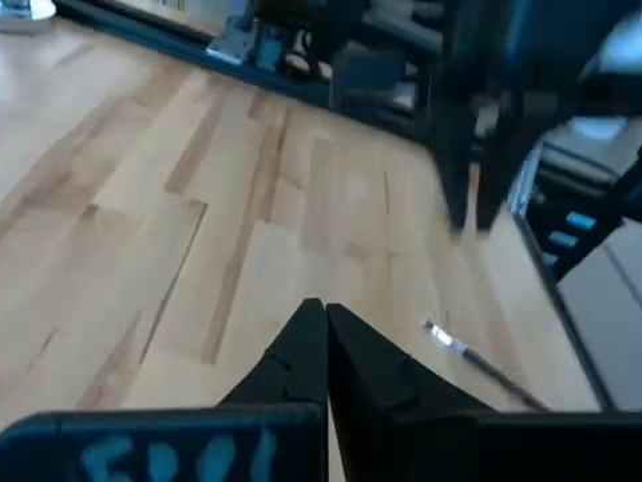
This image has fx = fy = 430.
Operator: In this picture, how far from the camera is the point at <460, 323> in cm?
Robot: Looks like 39.0 centimeters.
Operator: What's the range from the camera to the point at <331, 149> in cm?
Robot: It's about 53.8 centimeters away.
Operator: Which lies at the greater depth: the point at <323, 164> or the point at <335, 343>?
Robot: It's the point at <323, 164>.
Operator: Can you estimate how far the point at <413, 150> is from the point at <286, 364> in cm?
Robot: About 58.3 centimeters apart.
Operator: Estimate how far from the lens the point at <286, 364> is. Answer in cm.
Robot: Roughly 7.1 centimeters from the viewpoint.
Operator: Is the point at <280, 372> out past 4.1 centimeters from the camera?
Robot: Yes
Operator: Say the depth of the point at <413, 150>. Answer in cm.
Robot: Somewhere near 61.8 centimeters.
